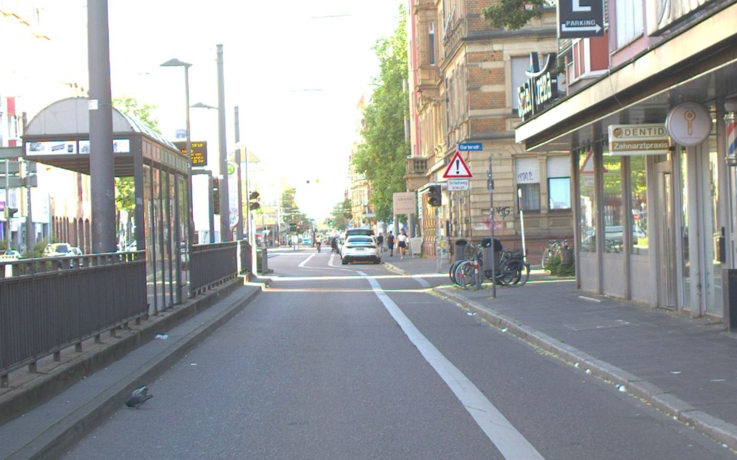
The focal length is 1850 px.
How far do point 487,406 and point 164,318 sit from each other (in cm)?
996

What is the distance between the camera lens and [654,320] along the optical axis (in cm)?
2688

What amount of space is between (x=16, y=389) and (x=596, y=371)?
7690 millimetres

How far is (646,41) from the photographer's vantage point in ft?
91.1

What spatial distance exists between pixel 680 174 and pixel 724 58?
25.6 feet

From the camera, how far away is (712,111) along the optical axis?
2449 centimetres

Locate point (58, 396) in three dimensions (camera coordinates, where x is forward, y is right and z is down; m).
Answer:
(15.17, -2.54, 1.36)

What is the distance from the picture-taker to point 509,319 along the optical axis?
31.5m

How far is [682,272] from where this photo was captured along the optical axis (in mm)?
28079

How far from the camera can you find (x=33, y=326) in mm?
14952

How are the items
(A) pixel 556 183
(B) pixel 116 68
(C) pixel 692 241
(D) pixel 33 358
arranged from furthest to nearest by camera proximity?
(A) pixel 556 183, (C) pixel 692 241, (B) pixel 116 68, (D) pixel 33 358

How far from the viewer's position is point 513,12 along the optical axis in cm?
5484

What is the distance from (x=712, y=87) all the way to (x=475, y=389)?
833cm

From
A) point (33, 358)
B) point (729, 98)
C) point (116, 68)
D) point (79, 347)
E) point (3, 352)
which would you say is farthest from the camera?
point (729, 98)

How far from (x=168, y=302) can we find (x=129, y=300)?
16.9 feet

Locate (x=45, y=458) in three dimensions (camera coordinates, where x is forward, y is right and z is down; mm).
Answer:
(11504, -2014, 1417)

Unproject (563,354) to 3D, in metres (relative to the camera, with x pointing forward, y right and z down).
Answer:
(23.14, 2.42, 1.54)

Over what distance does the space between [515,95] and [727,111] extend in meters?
43.7

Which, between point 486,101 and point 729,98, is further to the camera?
point 486,101

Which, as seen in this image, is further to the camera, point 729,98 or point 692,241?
point 692,241

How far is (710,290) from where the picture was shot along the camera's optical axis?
26096 mm

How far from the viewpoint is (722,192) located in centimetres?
2604

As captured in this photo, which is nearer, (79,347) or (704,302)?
(79,347)
